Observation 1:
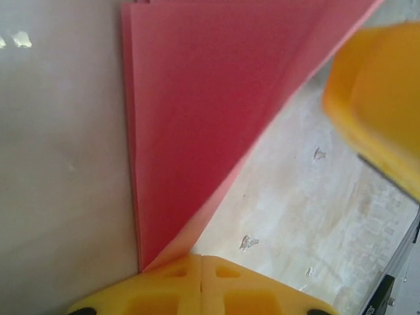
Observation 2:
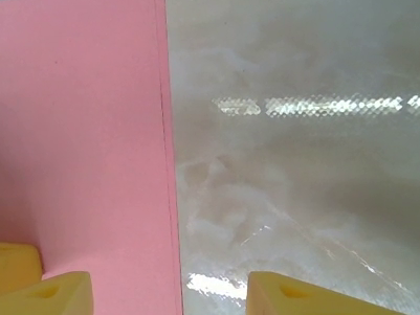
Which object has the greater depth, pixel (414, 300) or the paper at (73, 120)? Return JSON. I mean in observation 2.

{"result": "paper at (73, 120)"}

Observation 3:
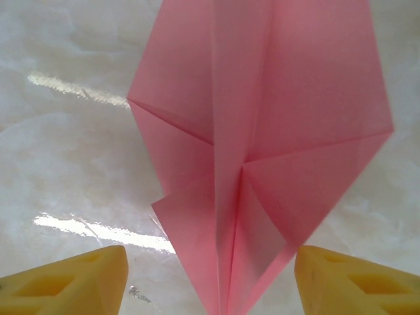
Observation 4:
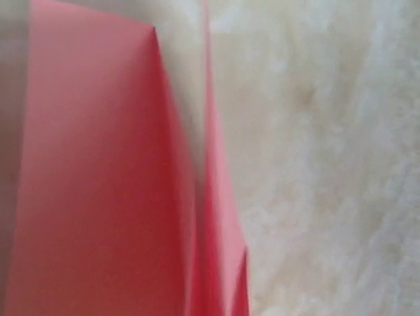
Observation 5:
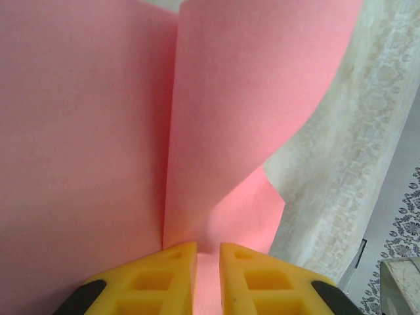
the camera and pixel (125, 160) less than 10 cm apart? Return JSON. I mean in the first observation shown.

{"result": true}

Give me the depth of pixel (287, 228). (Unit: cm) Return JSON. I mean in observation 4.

{"result_cm": 18.9}

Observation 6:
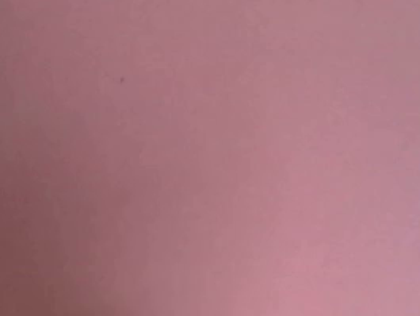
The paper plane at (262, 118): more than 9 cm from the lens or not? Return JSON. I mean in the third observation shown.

{"result": true}

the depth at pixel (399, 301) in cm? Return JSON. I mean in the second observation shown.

{"result_cm": 11.1}

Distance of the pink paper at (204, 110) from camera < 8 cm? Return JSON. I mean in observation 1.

{"result": true}

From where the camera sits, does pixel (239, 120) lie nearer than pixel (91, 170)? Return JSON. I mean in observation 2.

{"result": true}

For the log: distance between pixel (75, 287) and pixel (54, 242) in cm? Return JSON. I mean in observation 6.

{"result_cm": 0.8}

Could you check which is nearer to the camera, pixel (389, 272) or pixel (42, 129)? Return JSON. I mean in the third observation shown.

{"result": "pixel (389, 272)"}

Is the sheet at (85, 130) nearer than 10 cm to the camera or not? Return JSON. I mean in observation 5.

{"result": true}

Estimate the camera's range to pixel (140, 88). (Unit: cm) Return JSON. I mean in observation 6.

{"result_cm": 9.5}

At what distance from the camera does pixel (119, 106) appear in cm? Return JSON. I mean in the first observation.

{"result_cm": 6.2}

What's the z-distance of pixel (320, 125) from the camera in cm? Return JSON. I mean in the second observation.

{"result_cm": 11.3}

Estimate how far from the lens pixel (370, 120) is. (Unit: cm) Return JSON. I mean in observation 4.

{"result_cm": 25.6}

